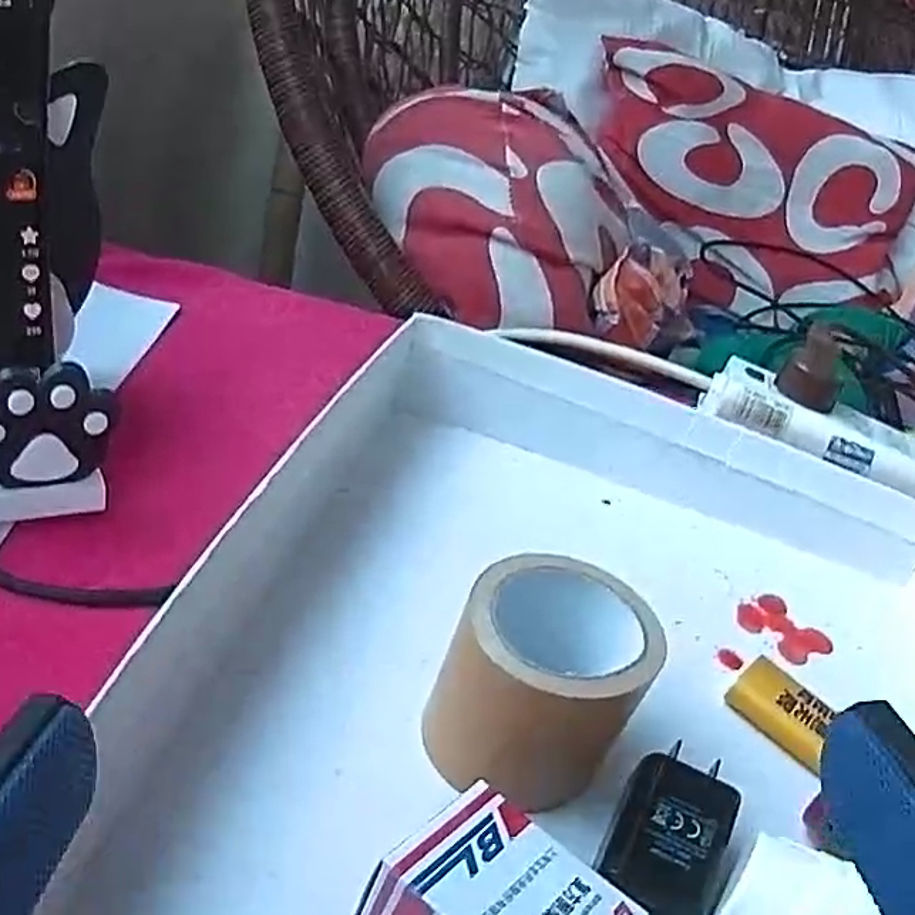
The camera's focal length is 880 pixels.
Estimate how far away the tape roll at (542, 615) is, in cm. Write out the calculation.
Physical size ≈ 4.5 cm
Edge pixels: (449, 647), (628, 718)
Size in the image = √((628 - 449)² + (718 - 647)²) = 193 px
Distance = focal length · physical size / size in the image = 880 · 4.5 / 193 = 20.5 cm
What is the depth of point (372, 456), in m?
0.326
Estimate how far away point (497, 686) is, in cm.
19.3
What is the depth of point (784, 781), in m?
0.243
